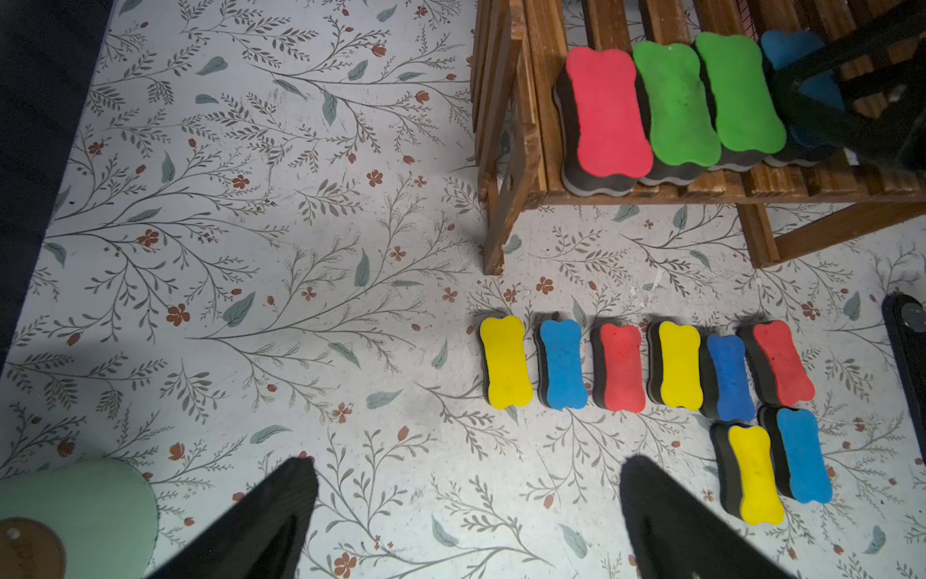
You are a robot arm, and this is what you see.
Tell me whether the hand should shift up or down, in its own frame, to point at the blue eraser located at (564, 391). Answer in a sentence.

For pointing at the blue eraser located at (564, 391), the required vertical shift in the gripper's own frame is down.

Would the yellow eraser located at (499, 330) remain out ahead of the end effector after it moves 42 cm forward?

no

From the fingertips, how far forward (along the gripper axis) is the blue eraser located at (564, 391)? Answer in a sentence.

Projected onto the approach axis, the distance from the fingertips to the blue eraser located at (564, 391) comes to 14.5 cm.

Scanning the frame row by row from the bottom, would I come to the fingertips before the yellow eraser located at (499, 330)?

Yes.

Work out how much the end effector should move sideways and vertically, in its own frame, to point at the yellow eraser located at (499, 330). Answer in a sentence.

In the end effector's frame, pointing the fingers straight at the yellow eraser located at (499, 330) calls for a shift of 3.2 cm to the right and 6.8 cm down.

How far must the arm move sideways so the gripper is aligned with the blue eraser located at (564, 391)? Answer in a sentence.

Measured left/right from the fingertips, the blue eraser located at (564, 391) sits 8.6 cm to the right.

